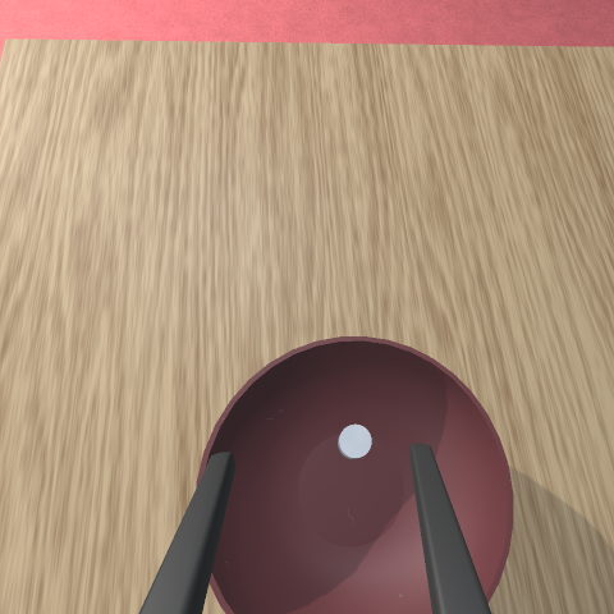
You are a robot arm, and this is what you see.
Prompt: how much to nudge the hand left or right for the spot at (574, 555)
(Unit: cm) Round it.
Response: Right 15 cm.

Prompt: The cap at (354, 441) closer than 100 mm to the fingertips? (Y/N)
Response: N.

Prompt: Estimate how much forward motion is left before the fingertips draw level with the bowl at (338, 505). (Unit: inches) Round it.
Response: 4 in.

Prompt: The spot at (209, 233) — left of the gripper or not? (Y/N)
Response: Y.

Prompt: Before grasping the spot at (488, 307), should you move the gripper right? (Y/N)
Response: Y.

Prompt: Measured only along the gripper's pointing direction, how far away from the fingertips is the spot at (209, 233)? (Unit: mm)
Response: 256 mm.

